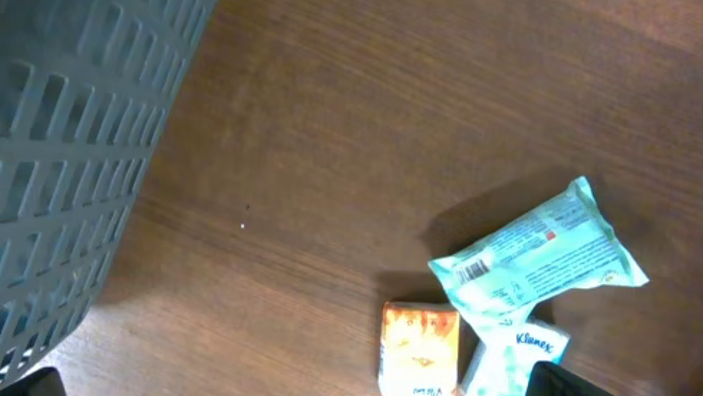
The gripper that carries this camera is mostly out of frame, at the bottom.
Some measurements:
* **the grey basket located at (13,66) gripper-relative location (inches; count left and down and forward as positive):** (4.0, -2.0, 4.0)
* **the teal packet located at (554,253) lateral offset from the gripper axis (inches; count left as positive):** -6.9
* **the teal packet located at (554,253) forward offset from fingertips along the tool axis (inches):** 8.2
